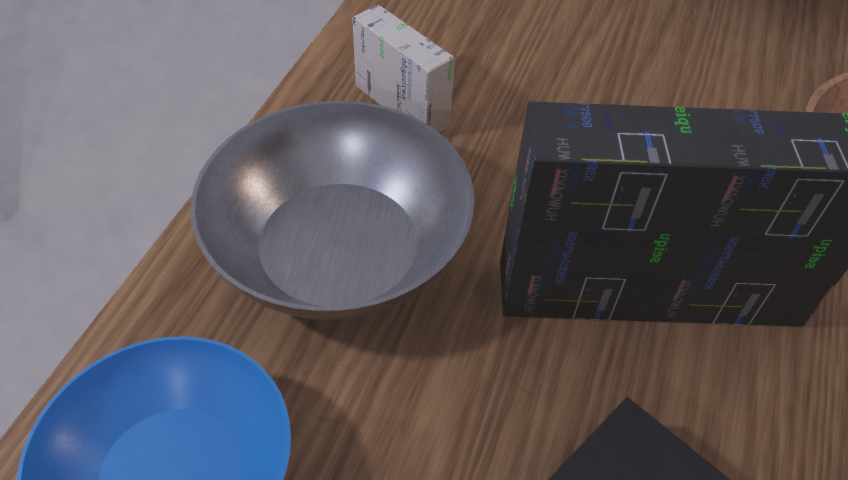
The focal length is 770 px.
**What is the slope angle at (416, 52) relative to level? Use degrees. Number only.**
0

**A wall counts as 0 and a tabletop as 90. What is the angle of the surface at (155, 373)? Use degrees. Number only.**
44

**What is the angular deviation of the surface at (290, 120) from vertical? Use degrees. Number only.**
17

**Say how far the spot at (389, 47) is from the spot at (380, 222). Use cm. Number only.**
10.7

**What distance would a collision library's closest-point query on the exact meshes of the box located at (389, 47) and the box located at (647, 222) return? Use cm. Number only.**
10.2

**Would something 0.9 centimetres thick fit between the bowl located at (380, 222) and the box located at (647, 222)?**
yes

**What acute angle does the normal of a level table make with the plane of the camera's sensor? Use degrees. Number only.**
51

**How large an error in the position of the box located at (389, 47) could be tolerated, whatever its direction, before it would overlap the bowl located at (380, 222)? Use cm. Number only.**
2.5

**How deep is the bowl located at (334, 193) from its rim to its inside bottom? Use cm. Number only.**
3.9

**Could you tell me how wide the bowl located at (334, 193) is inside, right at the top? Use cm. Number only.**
14.0

